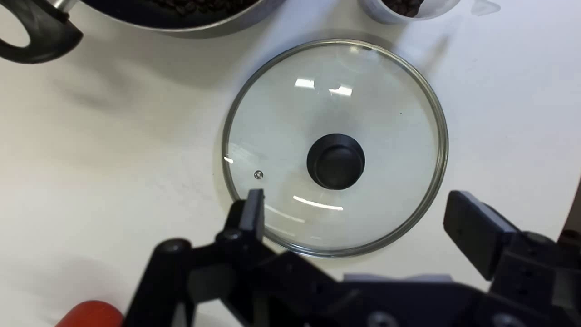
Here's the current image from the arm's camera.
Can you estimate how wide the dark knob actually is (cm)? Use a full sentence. Side to side, the width of the dark knob is about 5.9 centimeters.
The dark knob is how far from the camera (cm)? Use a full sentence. The scene depth at the dark knob is 33.4 centimeters.
